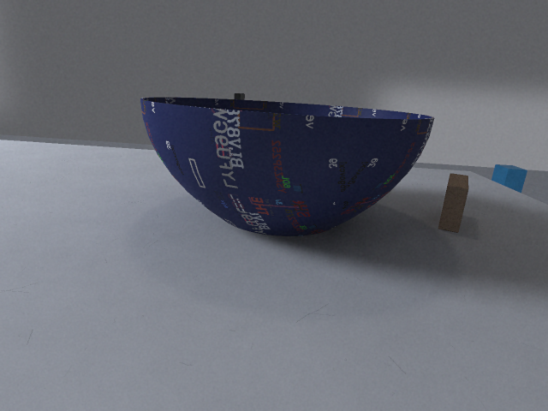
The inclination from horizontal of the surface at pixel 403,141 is 81°.
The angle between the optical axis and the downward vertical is 72°.
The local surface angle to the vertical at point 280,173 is 24°.
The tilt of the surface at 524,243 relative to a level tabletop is 0°.
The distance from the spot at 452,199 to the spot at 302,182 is 17cm.
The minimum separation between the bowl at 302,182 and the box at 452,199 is 4cm.
